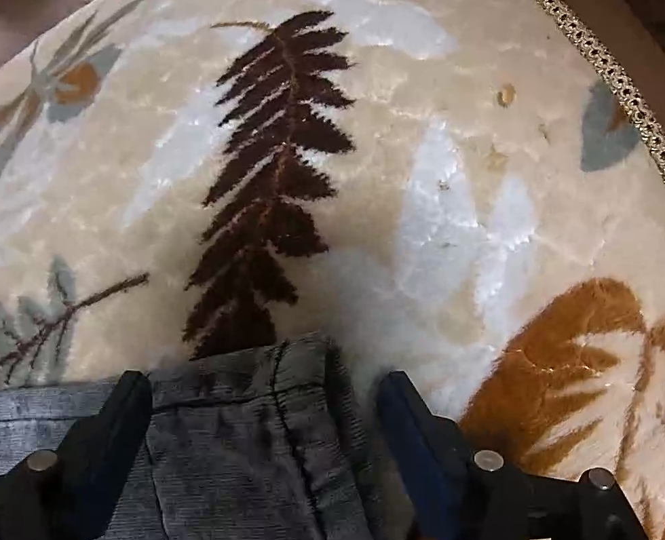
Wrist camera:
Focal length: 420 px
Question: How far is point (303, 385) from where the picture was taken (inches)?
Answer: 4.3

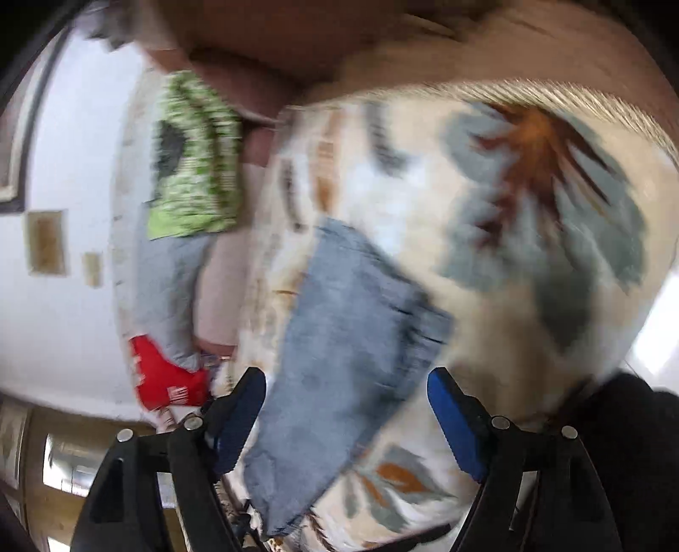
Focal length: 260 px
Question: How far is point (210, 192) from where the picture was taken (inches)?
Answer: 21.1

